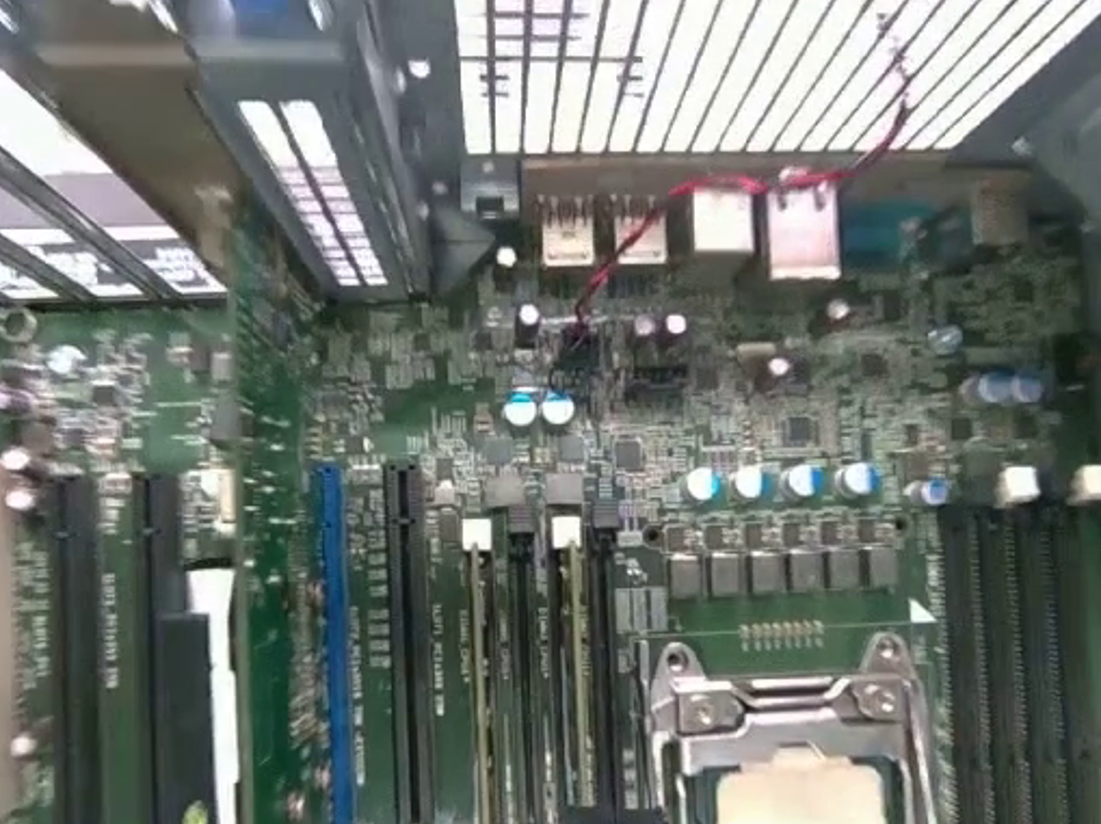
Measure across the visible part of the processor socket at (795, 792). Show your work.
Actual size ≈ 6.9 cm
Opposite edges: (666, 804), (929, 780)
Apparent size = √((929 − 666)² + (804 − 780)²) = 264 px
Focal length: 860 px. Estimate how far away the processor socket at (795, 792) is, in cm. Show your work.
Distance = focal length × actual size / apparent size = 860 × 6.9 / 264 = 22.5 cm
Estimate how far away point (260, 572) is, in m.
0.16
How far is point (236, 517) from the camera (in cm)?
14.6
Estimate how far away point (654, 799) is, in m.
0.21
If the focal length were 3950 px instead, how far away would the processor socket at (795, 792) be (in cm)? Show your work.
Distance = focal length × actual size / apparent size = 3950 × 6.9 / 264 = 103.2 cm
